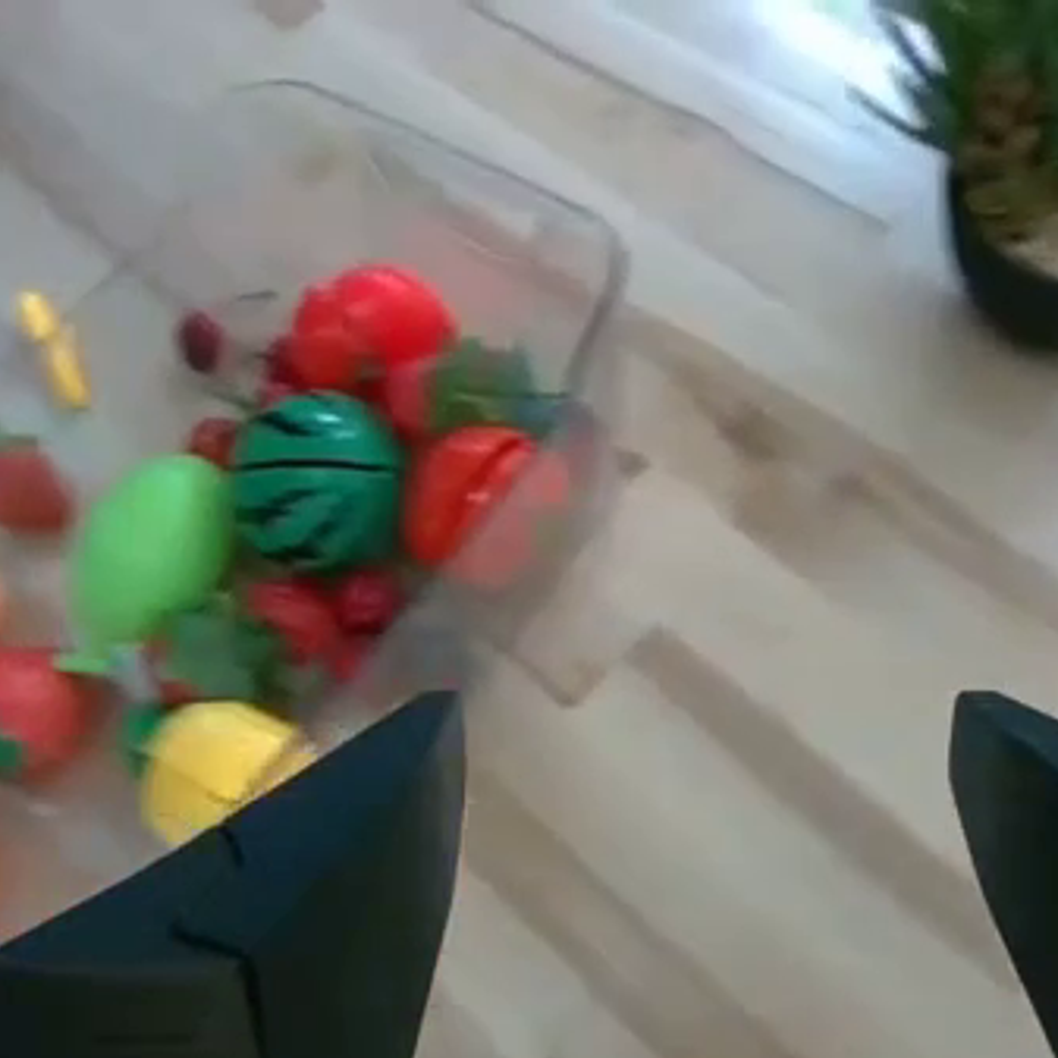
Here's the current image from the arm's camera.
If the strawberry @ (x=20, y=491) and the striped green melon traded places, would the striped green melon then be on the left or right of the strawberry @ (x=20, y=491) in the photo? left
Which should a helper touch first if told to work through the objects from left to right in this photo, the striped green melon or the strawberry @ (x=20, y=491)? the strawberry
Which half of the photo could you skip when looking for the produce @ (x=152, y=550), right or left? right
